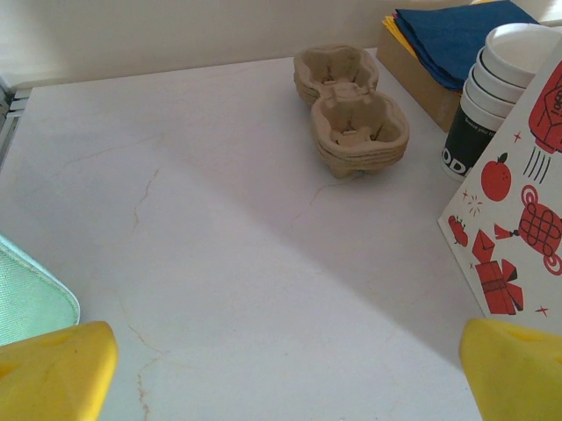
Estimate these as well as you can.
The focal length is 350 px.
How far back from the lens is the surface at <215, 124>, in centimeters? about 49.6 centimeters
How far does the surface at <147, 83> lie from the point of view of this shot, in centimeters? about 55.8 centimeters
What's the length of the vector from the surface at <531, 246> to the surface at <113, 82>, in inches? about 23.7 inches
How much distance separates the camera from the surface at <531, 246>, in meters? about 0.258 meters
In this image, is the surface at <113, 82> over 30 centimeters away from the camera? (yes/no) yes
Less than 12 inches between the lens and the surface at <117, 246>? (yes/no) no
